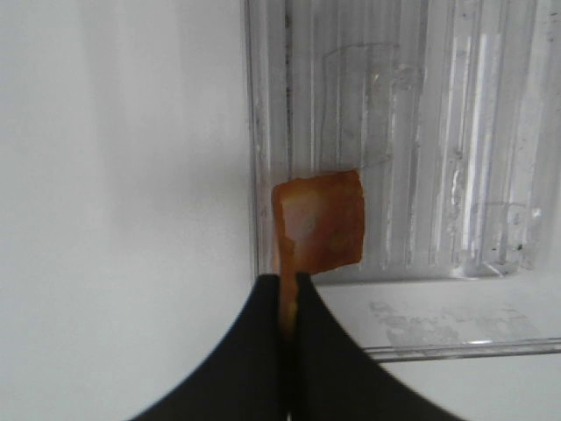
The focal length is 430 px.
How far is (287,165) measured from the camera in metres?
0.19

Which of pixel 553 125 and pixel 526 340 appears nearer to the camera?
pixel 526 340

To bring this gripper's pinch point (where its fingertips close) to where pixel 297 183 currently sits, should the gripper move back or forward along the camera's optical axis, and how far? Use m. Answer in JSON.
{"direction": "forward", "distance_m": 0.067}

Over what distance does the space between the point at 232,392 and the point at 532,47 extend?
0.18m

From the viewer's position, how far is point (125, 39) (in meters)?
0.17

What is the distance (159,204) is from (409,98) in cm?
11.7

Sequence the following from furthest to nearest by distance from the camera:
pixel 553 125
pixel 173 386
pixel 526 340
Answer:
pixel 173 386 > pixel 553 125 > pixel 526 340

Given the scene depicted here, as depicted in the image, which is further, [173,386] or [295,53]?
[173,386]

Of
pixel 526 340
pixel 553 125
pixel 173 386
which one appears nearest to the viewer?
pixel 526 340

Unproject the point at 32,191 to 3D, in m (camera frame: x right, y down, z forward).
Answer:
(-0.104, 0.000, 0.184)

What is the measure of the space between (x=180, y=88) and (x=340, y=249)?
0.10 metres

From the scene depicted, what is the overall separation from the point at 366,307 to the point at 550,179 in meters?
0.10

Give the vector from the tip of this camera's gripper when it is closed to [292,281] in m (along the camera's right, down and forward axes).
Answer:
(0.004, -0.009, -0.011)

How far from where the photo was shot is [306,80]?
0.18 m

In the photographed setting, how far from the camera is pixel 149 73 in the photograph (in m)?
0.18

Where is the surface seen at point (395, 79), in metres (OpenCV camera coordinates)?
(0.049, -0.047, 0.183)

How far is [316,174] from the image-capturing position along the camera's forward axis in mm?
191

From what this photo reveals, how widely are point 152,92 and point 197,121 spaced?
2.1cm

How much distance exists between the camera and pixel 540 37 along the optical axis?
0.18 meters

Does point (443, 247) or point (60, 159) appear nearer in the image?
point (60, 159)

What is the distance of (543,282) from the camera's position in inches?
8.31

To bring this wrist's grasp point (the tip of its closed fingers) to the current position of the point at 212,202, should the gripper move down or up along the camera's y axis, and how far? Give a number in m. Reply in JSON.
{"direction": "up", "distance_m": 0.027}

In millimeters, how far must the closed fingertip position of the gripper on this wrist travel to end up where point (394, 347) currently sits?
65

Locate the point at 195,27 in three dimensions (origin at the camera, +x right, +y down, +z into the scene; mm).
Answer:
(-33, -65, 173)

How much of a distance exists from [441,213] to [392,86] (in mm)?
62

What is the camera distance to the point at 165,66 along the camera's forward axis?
176mm

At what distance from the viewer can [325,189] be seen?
0.617 ft
